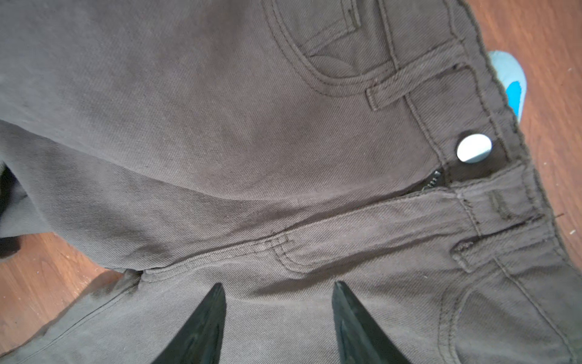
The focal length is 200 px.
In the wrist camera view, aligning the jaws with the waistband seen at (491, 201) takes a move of 127 mm to the right and 21 mm up.
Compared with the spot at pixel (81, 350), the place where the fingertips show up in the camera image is higher.
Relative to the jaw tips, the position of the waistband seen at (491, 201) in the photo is higher.
